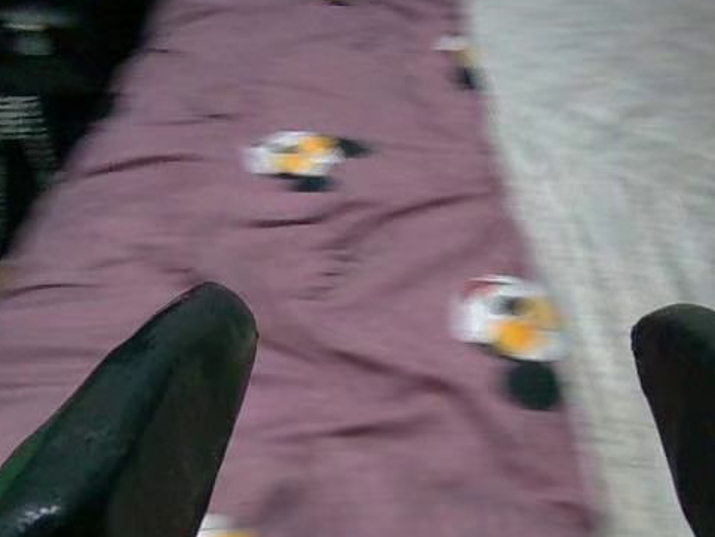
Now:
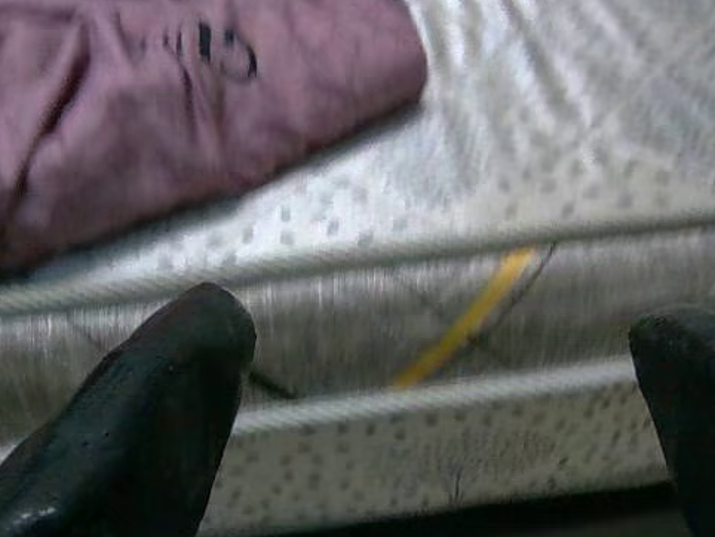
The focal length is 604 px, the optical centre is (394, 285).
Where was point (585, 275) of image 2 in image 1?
out of view
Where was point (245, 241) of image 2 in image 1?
out of view
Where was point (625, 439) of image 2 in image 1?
out of view
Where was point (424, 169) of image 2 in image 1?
out of view
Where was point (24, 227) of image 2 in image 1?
out of view
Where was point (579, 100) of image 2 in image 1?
out of view
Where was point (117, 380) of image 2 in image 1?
on the gripper
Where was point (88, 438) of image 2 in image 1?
on the gripper
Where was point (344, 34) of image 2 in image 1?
out of view
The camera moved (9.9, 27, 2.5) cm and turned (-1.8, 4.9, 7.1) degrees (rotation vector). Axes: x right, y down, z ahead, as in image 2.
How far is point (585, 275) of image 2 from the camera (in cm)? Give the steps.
Same point in image 1: out of view, so can't triangulate
Depth ≈ 27.7 cm
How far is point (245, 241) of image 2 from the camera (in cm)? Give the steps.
Same point in image 1: out of view, so can't triangulate
Depth ≈ 28.4 cm
